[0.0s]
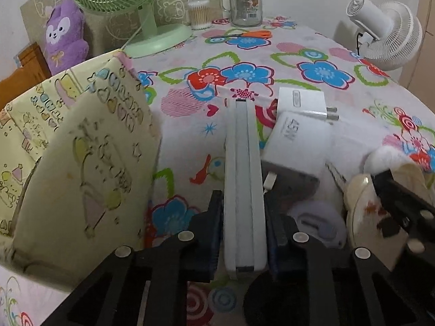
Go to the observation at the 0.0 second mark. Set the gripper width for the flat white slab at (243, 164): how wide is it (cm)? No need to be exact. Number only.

2

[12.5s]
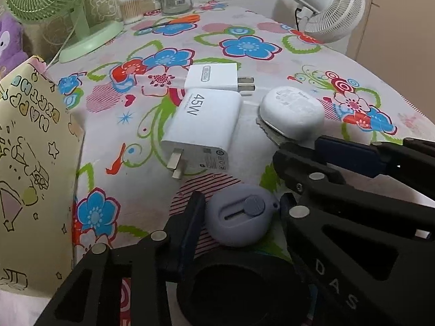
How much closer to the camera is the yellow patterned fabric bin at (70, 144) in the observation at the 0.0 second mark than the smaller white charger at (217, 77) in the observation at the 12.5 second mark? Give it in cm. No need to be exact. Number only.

10

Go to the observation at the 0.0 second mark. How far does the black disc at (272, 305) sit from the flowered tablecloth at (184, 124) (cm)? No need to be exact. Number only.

18

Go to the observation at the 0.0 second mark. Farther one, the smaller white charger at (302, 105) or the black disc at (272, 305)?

smaller white charger

